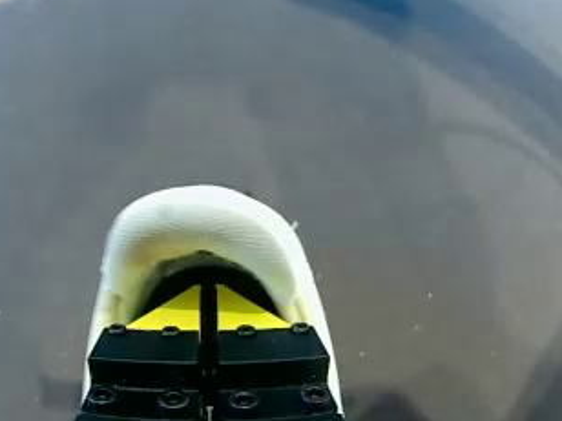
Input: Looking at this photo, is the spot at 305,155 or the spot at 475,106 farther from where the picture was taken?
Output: the spot at 475,106
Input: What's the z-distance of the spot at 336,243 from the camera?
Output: roughly 0.209 m
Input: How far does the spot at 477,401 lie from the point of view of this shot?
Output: roughly 0.192 m
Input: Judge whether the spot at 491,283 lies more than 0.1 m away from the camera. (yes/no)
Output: yes
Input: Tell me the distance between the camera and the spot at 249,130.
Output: roughly 0.221 m
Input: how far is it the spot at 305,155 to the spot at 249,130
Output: roughly 0.036 m
